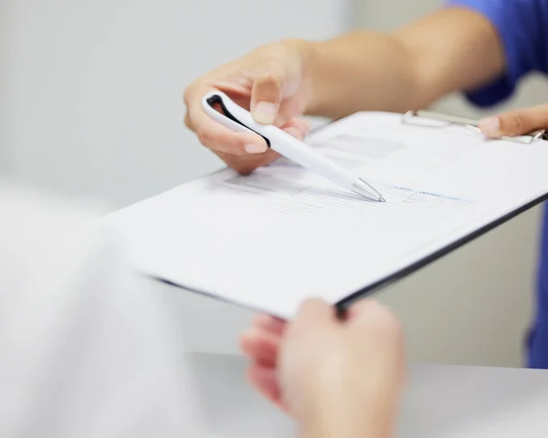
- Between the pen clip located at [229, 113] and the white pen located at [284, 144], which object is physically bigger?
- the white pen
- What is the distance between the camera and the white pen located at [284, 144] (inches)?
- 25.8 inches
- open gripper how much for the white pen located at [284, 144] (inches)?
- 0.5 inches
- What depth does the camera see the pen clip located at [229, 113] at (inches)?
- 27.0 inches
